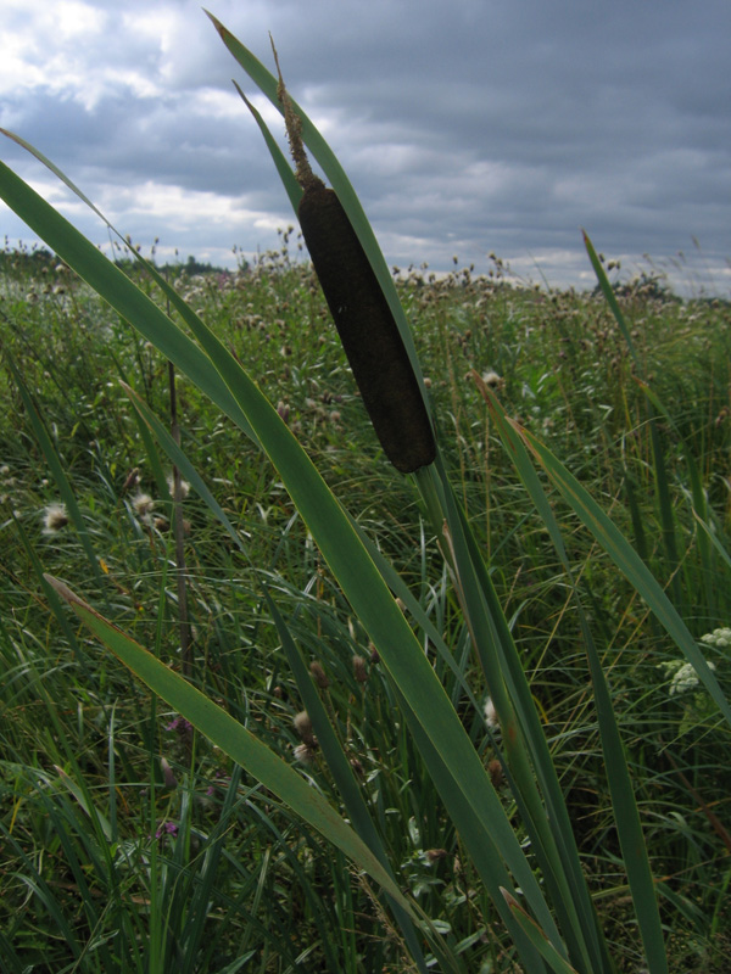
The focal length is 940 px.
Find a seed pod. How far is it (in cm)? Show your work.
Position in the image: (360, 315)
Opposite edges: (272, 45), (418, 465)
Size in pixels = √((418 − 272)² + (465 − 45)²) = 445 px
Actual size ≈ 25.4 cm
Distance = focal length × actual size / size in pixels = 940 × 25.4 / 445 = 53.7 cm
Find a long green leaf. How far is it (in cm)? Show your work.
Position in the image: (233, 739)
Opposite edges: (46, 575), (412, 914)
Size in pixels = √((412 − 46)² + (914 − 575)²) = 499 px
Actual size ≈ 25.5 cm
Distance = focal length × actual size / size in pixels = 940 × 25.5 / 499 = 48.0 cm
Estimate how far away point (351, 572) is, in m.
0.462
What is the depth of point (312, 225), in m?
0.533
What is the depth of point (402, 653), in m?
0.478
